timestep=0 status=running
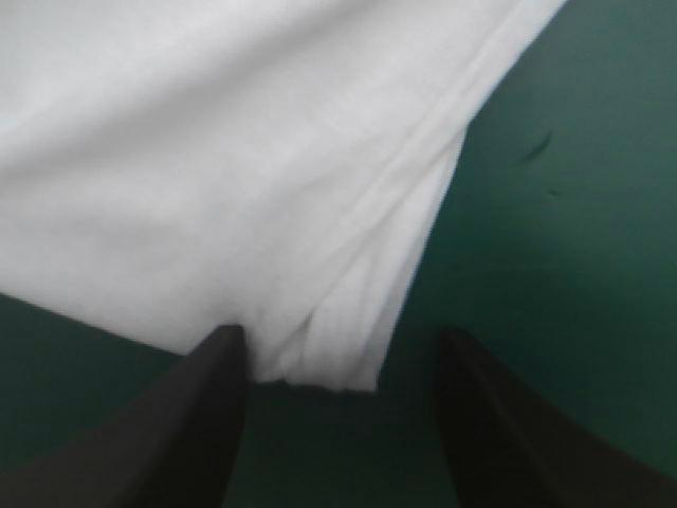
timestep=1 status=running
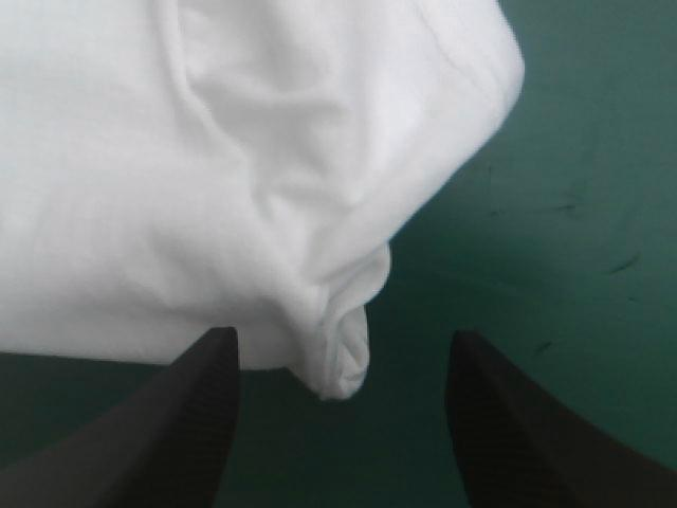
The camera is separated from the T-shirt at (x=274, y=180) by 0.123 m.
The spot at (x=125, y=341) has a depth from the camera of 0.132 m.
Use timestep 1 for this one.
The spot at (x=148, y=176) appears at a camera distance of 0.128 m.
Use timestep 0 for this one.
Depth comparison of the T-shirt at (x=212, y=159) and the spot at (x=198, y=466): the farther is the T-shirt at (x=212, y=159).
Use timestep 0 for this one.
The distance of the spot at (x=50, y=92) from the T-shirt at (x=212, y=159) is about 0.035 m.
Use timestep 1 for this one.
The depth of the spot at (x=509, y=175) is 0.142 m.
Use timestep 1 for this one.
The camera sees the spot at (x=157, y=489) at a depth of 0.073 m.
